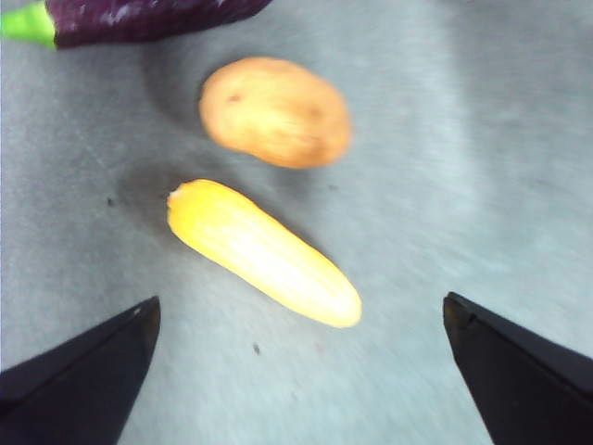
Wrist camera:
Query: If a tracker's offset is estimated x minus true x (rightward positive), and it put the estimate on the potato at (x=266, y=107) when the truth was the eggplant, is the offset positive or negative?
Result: positive
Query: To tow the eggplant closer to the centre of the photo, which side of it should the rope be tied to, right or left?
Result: right
